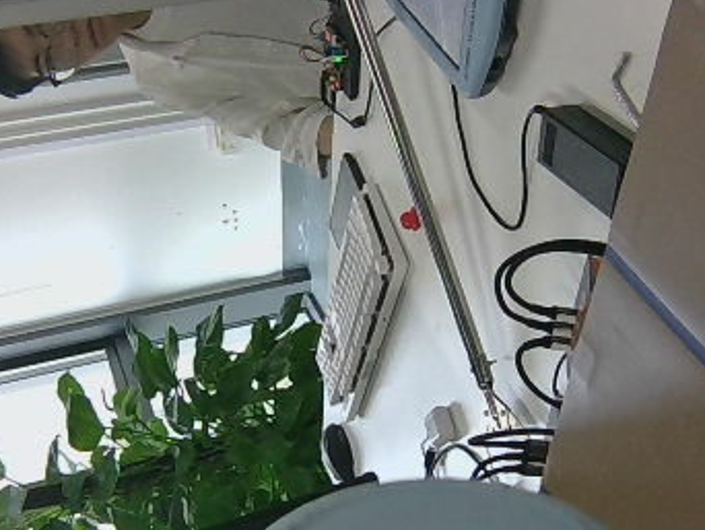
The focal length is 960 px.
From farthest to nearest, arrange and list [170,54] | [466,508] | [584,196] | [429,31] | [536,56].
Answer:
[170,54] > [429,31] > [536,56] > [584,196] > [466,508]

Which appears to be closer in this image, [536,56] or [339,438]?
[536,56]

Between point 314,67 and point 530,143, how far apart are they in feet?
2.696

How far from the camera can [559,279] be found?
0.827 meters

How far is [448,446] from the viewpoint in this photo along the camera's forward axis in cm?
112.9

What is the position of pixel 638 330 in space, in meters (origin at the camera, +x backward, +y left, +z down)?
(-0.607, -0.180, 0.042)

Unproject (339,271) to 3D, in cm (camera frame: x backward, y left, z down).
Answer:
(-132.3, 1.9, 0.9)

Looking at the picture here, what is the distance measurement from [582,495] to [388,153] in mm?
546

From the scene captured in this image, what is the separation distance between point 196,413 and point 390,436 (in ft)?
5.864

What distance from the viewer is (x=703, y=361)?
55.2 centimetres

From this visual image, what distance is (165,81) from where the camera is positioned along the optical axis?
1587 millimetres

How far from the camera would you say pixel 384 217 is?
118.0 cm

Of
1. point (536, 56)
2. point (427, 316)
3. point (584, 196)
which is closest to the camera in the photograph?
point (584, 196)

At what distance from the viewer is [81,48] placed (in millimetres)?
1448

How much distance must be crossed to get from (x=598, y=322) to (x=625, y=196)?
98 millimetres

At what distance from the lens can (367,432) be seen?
57.11 inches

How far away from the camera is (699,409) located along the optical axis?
56.3cm

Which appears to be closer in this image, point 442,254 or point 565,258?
point 565,258

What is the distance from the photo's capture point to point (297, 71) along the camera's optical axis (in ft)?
5.218

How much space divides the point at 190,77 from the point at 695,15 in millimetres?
1166

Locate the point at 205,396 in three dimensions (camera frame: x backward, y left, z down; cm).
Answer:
(-305.7, 47.4, 42.5)

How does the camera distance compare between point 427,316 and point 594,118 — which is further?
point 427,316

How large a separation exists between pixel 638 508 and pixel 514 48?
397 millimetres
